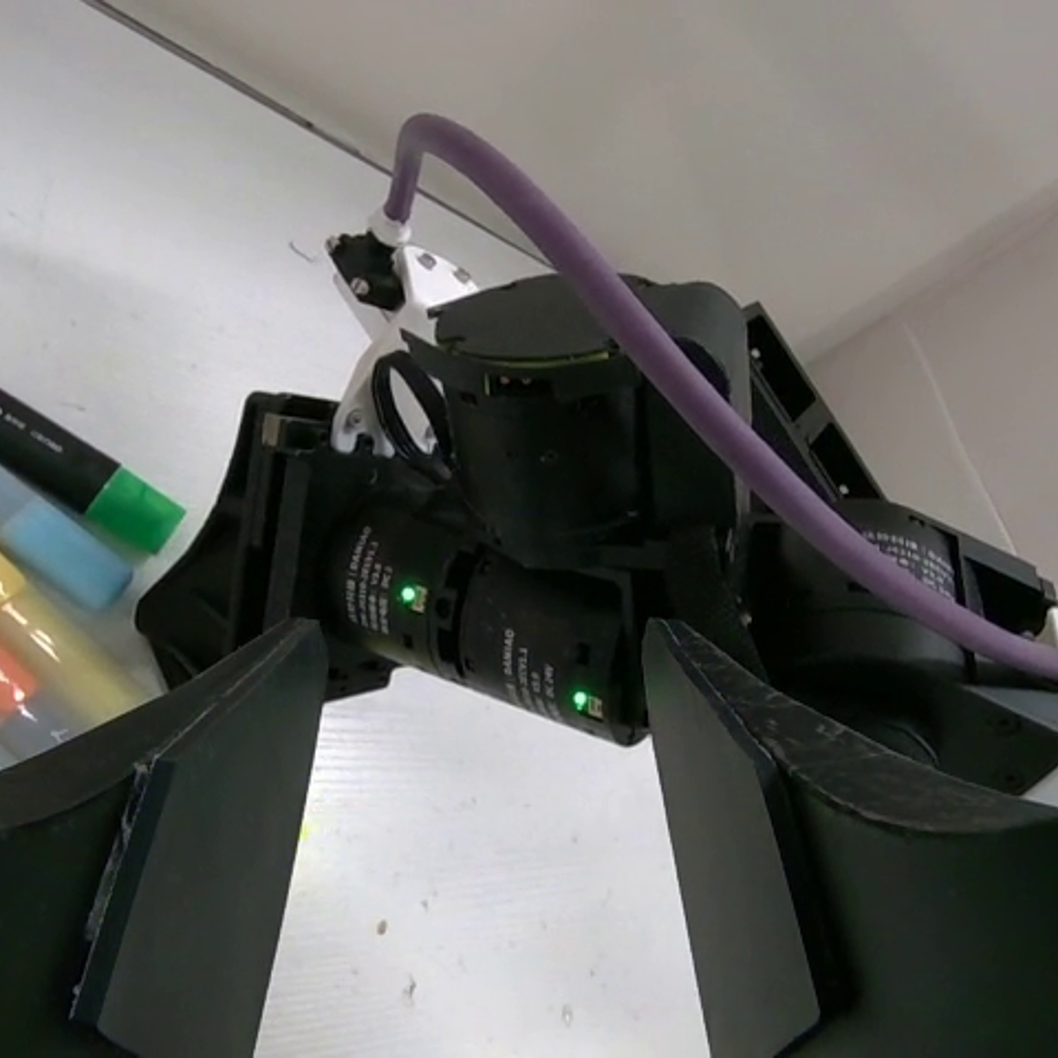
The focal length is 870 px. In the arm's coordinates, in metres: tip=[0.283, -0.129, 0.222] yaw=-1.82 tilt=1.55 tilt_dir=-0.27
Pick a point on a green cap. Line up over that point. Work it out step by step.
Green cap: pixel (128, 508)
Spot straight below the gripper: (59, 896)
Offset right in the image ~ -0.022 m (measured parallel to the ground, though from here the point appears right of the landing spot)
Offset up in the image ~ 0.141 m
Image right, in the arm's axes = (cos(yaw), sin(yaw)) = (cos(-1.82), sin(-1.82)) = (-0.247, -0.969)
Image up, in the arm's axes = (-sin(yaw), cos(yaw)) = (0.969, -0.247)
Move = offset right * image right + offset up * image up = -0.022 * (-0.247, -0.969) + 0.141 * (0.969, -0.247) = (0.142, -0.014) m
Goal = tip + move = (0.283, -0.129) + (0.142, -0.014) = (0.425, -0.143) m
Length of the move = sqrt(0.142**2 + (-0.014)**2) = 0.143 m
Lined up already (within 0.02 m)? 0.143 >= 0.02, so no
